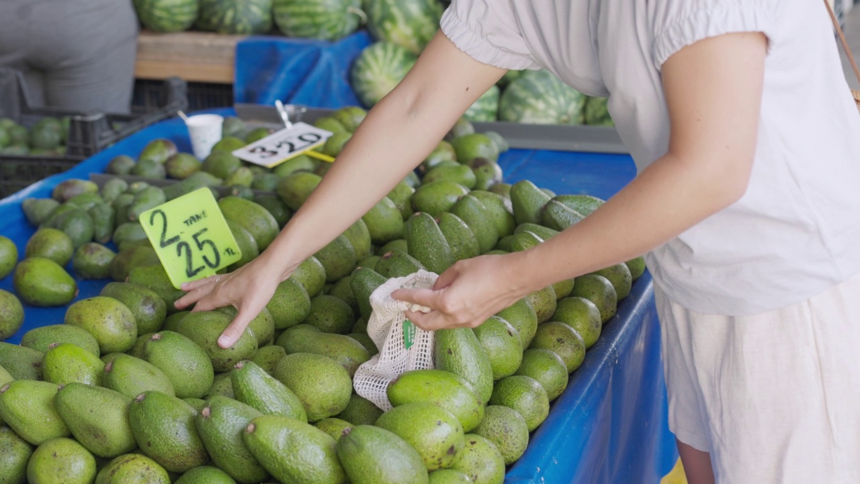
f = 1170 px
Q: Find the real distance, not the image one, between the avocado seen at x=439, y=394 and the watermelon seen at x=541, y=100. (in m)
A: 1.49m
Q: Under 0.9m from the camera, the avocado seen at x=439, y=394? Write 1 for yes and 0 for no.
A: 0
Q: does the price tag holder seen at x=191, y=236 sit further than 4m away from the lens
Write 1 for yes and 0 for no.
A: 0
Q: Depth reading at the watermelon seen at x=541, y=100, in m?
A: 2.90m
Q: Of the reusable mesh bag seen at x=394, y=339 and the spot at x=247, y=76, which is a longer way from the camera?
A: the spot at x=247, y=76
Q: Give me the depth of the spot at x=697, y=123. (in m)
A: 1.35m
Q: how about the spot at x=725, y=394, is it farther than 4m from the camera
Write 1 for yes and 0 for no.
A: 0
Q: What's the length of the vector from the reusable mesh bag seen at x=394, y=339 to the price tag holder seen at x=191, y=236, in m?
A: 0.41m
